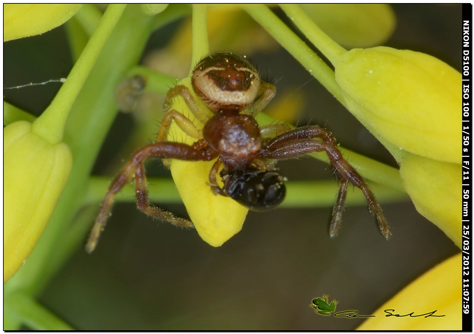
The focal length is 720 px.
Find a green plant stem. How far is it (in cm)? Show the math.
Pixel: (89, 135)
Endpoints: (27, 292), (138, 7)
Apparent size = sqrt((138 - 27)^2 + (292 - 7)^2) = 306 px
True size: about 1.3 cm
Depth = focal length * true size / apparent size = 720 * 1.3 / 306 = 3.1 cm
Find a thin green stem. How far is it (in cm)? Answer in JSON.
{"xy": [76, 80], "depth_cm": 2.7}
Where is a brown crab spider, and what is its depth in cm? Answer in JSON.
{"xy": [235, 147], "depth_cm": 3.1}
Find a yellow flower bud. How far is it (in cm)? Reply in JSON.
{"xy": [199, 192], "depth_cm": 2.7}
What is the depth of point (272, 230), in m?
0.035
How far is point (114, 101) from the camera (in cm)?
3.3
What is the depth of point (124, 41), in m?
0.032
